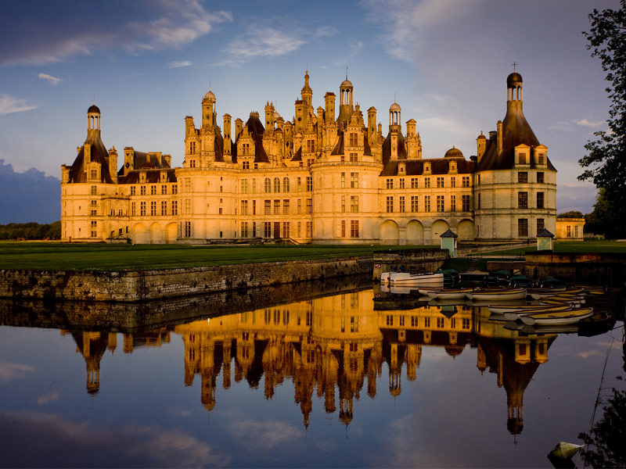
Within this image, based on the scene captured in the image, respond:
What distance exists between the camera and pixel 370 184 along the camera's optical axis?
2689 inches

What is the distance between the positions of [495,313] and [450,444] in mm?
15773

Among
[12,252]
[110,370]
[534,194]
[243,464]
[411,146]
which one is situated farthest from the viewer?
[411,146]

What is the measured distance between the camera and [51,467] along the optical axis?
10695 mm

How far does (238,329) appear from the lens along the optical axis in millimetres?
23609

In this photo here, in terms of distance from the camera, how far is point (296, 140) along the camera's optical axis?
76.9m

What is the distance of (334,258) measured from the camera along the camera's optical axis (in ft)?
145

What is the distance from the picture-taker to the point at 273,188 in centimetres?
7538

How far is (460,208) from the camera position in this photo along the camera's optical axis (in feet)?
221

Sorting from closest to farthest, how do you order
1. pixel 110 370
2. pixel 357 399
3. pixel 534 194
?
pixel 357 399 < pixel 110 370 < pixel 534 194

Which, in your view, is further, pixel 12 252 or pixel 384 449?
pixel 12 252

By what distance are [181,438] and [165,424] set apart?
94cm

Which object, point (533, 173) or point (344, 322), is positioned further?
point (533, 173)

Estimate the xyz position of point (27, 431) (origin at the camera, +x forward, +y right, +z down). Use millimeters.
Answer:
(12422, -6043, 4186)

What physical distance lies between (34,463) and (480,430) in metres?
8.81

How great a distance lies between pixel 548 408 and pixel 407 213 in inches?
2221

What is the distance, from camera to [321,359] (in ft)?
62.4

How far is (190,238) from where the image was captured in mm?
73438

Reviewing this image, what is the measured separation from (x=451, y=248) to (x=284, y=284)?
16.4 m

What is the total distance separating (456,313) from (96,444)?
18.9m

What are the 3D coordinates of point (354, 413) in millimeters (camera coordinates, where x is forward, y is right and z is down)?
(13633, 955, 4176)

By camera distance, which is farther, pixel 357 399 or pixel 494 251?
pixel 494 251

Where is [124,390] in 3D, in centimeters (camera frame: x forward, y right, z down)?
(1552, -498, 413)
